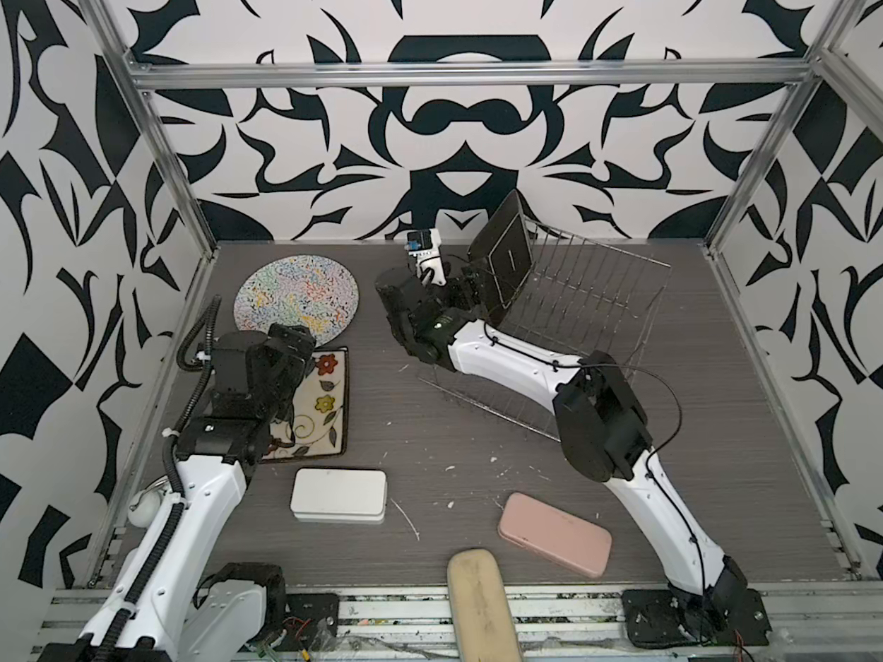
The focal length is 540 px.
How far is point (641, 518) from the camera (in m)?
0.645
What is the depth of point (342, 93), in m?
1.009
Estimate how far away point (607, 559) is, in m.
0.787
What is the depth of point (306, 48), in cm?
93.7
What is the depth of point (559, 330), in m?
1.037
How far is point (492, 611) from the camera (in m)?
0.727
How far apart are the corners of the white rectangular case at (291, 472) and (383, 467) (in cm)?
14.5
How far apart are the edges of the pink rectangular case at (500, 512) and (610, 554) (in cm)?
17.0
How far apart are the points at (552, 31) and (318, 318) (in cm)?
69.0
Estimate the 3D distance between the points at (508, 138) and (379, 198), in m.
0.309
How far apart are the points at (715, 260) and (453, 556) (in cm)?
93.9
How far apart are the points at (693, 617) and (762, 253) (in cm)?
75.2
